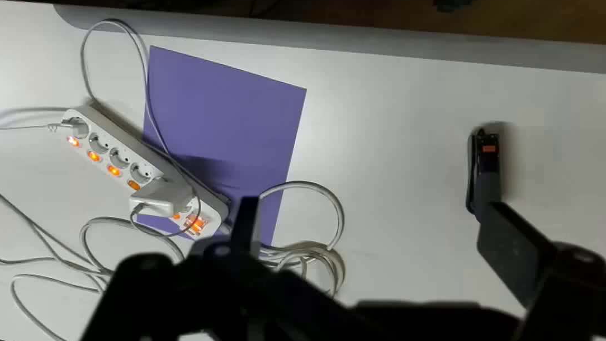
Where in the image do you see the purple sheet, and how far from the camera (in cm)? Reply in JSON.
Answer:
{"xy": [232, 115], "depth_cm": 65.3}

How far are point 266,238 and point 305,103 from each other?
0.834 ft

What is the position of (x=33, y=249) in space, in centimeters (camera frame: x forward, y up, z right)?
(85.0, -16.6, -56.4)

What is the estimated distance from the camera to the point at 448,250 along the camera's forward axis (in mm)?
661

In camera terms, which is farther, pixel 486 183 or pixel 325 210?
pixel 325 210

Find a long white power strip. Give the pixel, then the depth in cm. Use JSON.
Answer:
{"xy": [118, 158], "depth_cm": 69.3}

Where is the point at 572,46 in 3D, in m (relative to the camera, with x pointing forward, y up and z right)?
(0.539, 0.161, 0.350)

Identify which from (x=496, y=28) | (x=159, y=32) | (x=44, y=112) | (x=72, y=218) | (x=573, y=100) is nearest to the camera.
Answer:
(x=573, y=100)

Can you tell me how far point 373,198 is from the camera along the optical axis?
0.655 meters

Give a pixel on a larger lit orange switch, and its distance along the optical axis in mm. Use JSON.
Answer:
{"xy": [195, 223], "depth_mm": 693}

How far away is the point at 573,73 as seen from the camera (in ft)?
1.766

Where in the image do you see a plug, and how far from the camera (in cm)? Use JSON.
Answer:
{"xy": [72, 127], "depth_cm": 65.6}

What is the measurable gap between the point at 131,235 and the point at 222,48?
0.408 m

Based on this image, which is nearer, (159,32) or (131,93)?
(159,32)

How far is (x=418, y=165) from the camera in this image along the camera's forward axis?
24.46 inches

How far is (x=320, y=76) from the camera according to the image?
60.4 cm

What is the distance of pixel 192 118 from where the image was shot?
668 millimetres

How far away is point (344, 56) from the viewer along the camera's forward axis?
1.927 ft

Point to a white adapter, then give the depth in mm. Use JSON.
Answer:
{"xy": [162, 197], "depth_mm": 612}

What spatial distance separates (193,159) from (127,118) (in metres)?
0.134

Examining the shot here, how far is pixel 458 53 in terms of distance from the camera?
0.559 m

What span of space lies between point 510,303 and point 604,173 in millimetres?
246
